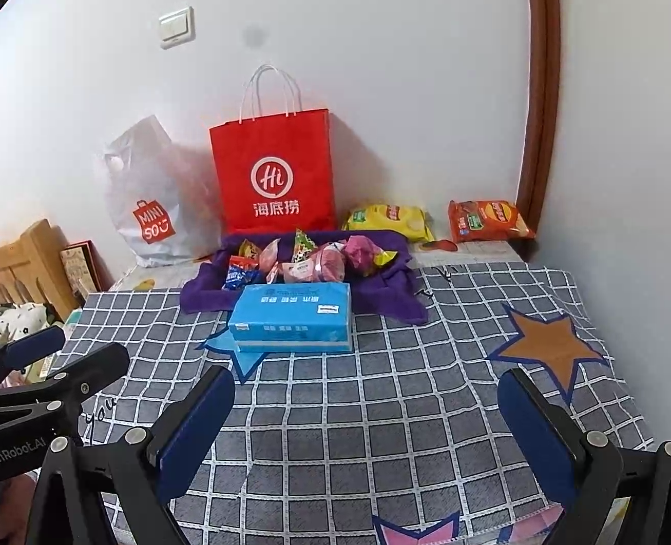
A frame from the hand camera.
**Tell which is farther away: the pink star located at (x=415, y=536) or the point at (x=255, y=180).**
point at (x=255, y=180)

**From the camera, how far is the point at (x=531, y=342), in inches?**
14.5

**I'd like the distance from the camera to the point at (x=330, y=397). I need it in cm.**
34.5

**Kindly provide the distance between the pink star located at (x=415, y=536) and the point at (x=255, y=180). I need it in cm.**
60.9

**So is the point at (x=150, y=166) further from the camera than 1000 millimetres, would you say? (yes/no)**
No.

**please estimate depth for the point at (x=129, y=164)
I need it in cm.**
48.5

